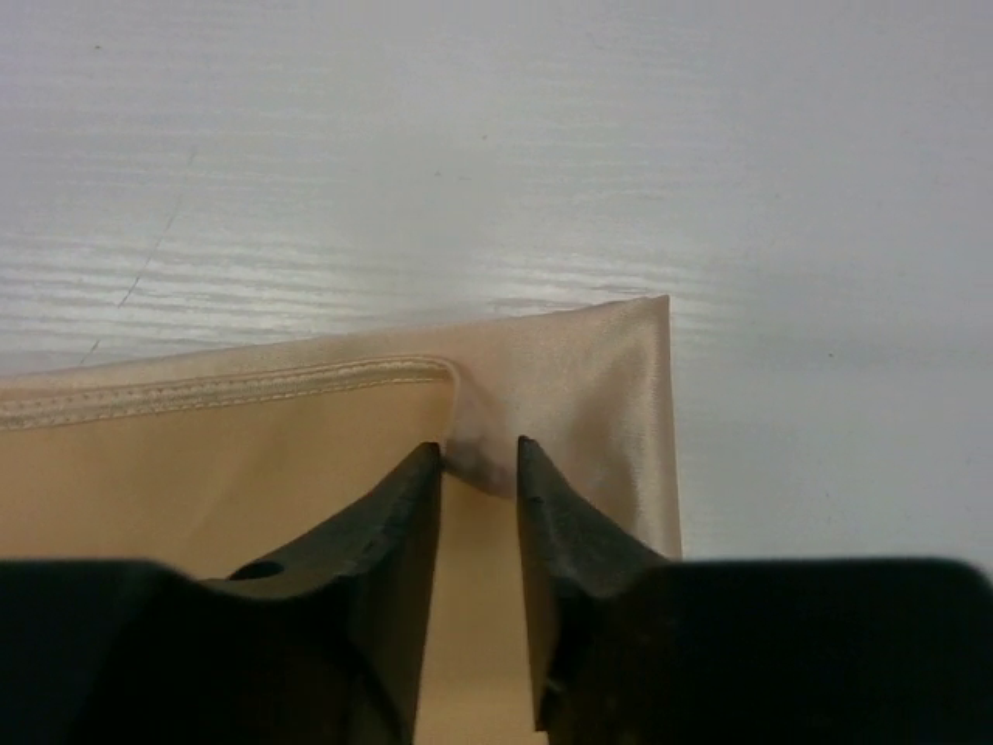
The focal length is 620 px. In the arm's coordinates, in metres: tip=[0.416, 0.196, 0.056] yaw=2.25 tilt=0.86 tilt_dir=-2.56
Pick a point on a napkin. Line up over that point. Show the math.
Napkin: pixel (598, 381)
Spot straight below the gripper: (472, 444)
Offset right in the picture ≈ 0.037 m
Offset up in the picture ≈ 0.017 m
Picture right, in the arm's axes = (cos(yaw), sin(yaw)) = (cos(2.25), sin(2.25)) = (-0.628, 0.778)
Picture up, in the arm's axes = (-sin(yaw), cos(yaw)) = (-0.778, -0.628)
Move = offset right × picture right + offset up × picture up = 0.037 × (-0.628, 0.778) + 0.017 × (-0.778, -0.628) = (-0.036, 0.018) m
Target = tip + move = (0.416, 0.196) + (-0.036, 0.018) = (0.380, 0.214) m
Distance to move = √((-0.036)² + 0.018²) = 0.040 m
Lined up already (within 0.02 m)? 0.040 ≥ 0.02, so no
